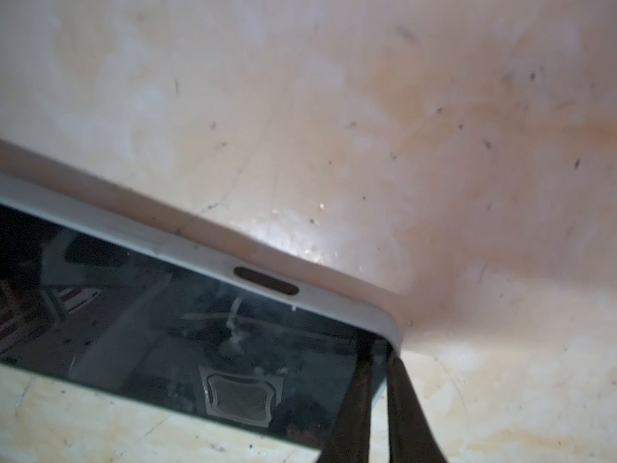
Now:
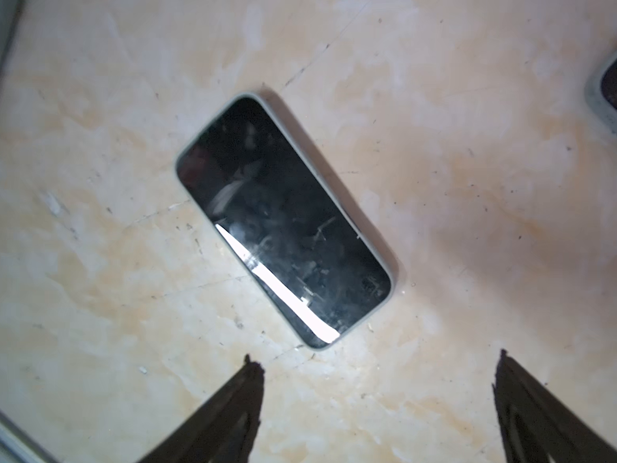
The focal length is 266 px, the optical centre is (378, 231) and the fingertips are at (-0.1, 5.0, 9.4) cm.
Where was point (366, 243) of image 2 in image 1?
[312, 309]
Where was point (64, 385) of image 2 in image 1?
out of view
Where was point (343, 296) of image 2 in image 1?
[329, 387]
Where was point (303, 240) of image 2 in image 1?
[220, 350]
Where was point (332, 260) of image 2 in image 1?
[281, 353]
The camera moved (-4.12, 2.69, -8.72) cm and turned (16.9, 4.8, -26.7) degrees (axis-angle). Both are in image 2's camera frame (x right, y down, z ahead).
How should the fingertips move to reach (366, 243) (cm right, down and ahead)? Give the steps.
Same point in image 1: (312, 309)
Lens distortion: small
With the camera's turn undone = (312, 309) rotated by (-16.9, -4.8, 26.7) degrees = (226, 354)
Disparity in x = 226 - 366 = -140 px
Pixels from centre = 226 - 378 = -152 px
Depth = (focal length * move right - pixels from centre * move ahead) / disparity = (266 * (-4.12) - (-152) * (-8.72)) / (-140) = (-1095.92 - 1325.44) / (-140) = -2421.36 / (-140) = 17.3 cm
Right of the camera = (x - centre x) * depth / focal length = (366 - 378) * 17.3 / 266 = -0.8 cm
Down from the camera = (y - centre y) * depth / focal length = (243 - 231) * 17.3 / 266 = 0.8 cm
Offset = (right, down, depth) - fingertips = (-0.8, 0.8, 17.3) - (-0.1, 5.0, 9.4) = (-0.7, -4.2, 7.9) cm
Between the fingers? no
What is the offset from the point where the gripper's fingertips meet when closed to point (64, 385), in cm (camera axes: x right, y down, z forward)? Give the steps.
Same point in image 1: out of view, so can't triangulate
Depth: about 19.9 cm
Right of the camera: about -23.6 cm
Down from the camera: about 10.8 cm
Offset = (right, down, depth) - fingertips = (-23.6, 10.8, 19.9) - (-0.1, 5.0, 9.4) = (-23.5, 5.8, 10.5) cm
Between the fingers? no
